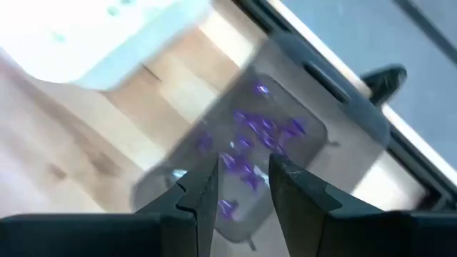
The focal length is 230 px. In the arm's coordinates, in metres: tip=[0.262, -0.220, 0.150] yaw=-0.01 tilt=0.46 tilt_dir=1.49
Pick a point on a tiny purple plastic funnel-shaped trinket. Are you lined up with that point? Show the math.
Tiny purple plastic funnel-shaped trinket: at (227, 205)
Where the gripper would land: (231, 157)
Offset right in the picture ≈ -0.003 m
Offset up in the picture ≈ -0.053 m
Picture right, in the arm's axes = (cos(yaw), sin(yaw)) = (cos(-0.01), sin(-0.01)) = (1.000, -0.010)
Picture up, in the arm's axes = (-sin(yaw), cos(yaw)) = (0.010, 1.000)
Move = offset right × picture right + offset up × picture up = -0.003 × (1.000, -0.010) + (-0.053) × (0.010, 1.000) = (-0.004, -0.053) m
Target = tip + move = (0.262, -0.220) + (-0.004, -0.053) = (0.258, -0.273) m
Length of the move = √((-0.004)² + (-0.053)²) = 0.053 m
Lined up (within 0.02 m)? 0.053 ≥ 0.02, so no
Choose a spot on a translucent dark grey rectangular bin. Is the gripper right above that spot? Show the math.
Translucent dark grey rectangular bin: at (293, 111)
Where the gripper would land: (231, 157)
Offset right in the picture ≈ 0.071 m
Offset up in the picture ≈ 0.054 m
Picture right, in the arm's axes = (cos(yaw), sin(yaw)) = (cos(-0.01), sin(-0.01)) = (1.000, -0.010)
Picture up, in the arm's axes = (-sin(yaw), cos(yaw)) = (0.010, 1.000)
Move = offset right × picture right + offset up × picture up = 0.071 × (1.000, -0.010) + 0.054 × (0.010, 1.000) = (0.072, 0.053) m
Target = tip + move = (0.262, -0.220) + (0.072, 0.053) = (0.334, -0.167) m
Length of the move = √(0.072² + 0.053²) = 0.089 m
Lined up (within 0.02 m)? 0.089 ≥ 0.02, so no
